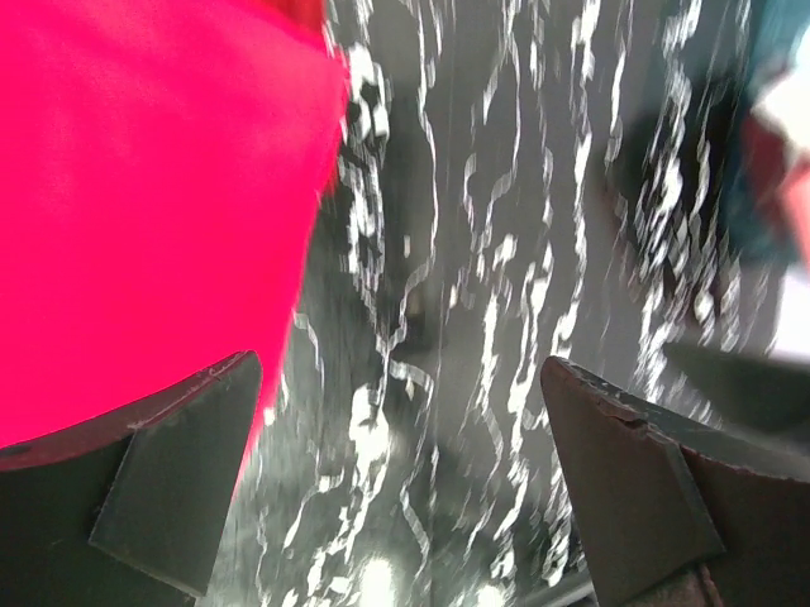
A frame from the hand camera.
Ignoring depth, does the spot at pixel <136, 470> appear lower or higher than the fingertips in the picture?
The spot at pixel <136, 470> is lower in the picture.
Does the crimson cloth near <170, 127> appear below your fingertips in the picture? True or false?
False.
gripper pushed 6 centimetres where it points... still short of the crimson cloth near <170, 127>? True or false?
True
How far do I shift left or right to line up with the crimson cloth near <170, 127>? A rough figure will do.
It's 9 centimetres left.
